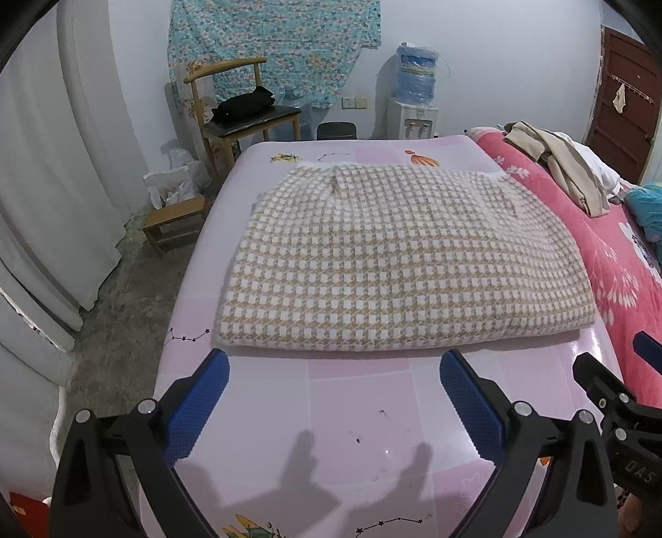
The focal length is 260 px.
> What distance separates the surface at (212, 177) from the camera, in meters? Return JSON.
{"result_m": 1.397}
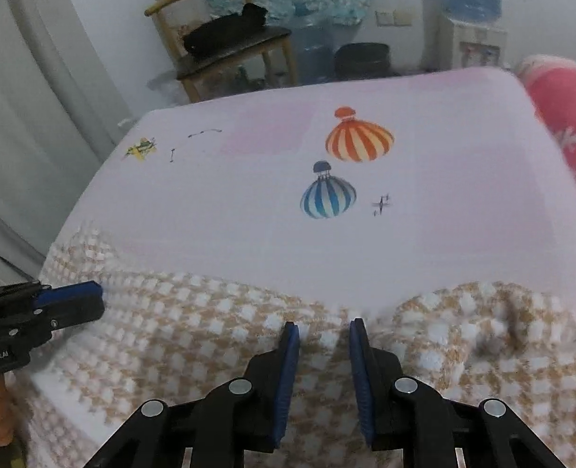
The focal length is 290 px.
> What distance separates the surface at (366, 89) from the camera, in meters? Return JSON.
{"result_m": 0.299}
